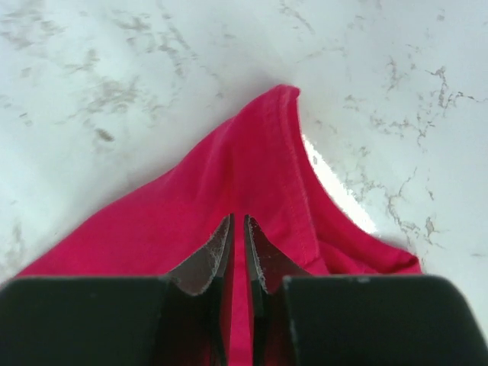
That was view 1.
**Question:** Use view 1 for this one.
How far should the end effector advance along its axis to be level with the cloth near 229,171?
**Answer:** approx. 4.4 cm

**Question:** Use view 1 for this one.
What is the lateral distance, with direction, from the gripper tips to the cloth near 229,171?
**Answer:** left: 0.6 cm

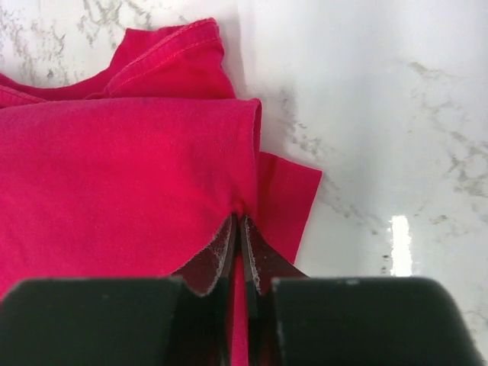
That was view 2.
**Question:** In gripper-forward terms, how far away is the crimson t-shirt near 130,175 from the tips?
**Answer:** approx. 2.2 cm

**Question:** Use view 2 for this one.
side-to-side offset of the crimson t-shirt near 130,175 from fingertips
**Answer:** left: 5.6 cm

